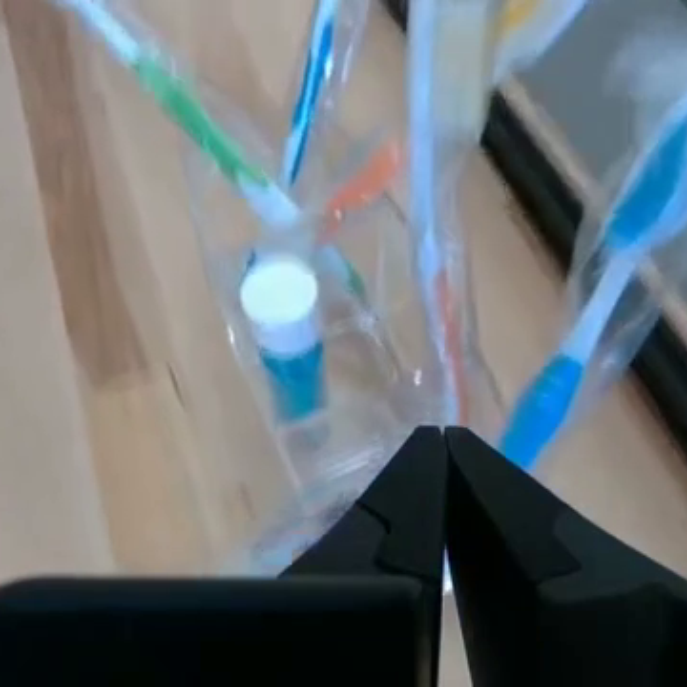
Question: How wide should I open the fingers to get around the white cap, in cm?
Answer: about 2.1 cm

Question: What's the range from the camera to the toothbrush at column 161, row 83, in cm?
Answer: about 21.2 cm

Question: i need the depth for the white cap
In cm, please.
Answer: about 17.8 cm

